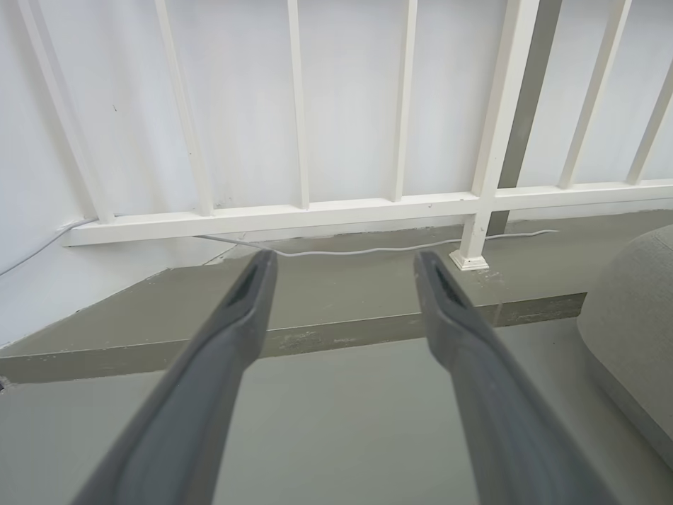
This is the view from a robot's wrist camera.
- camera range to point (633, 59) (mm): 862
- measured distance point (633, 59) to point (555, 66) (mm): 228
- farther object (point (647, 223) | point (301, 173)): point (647, 223)
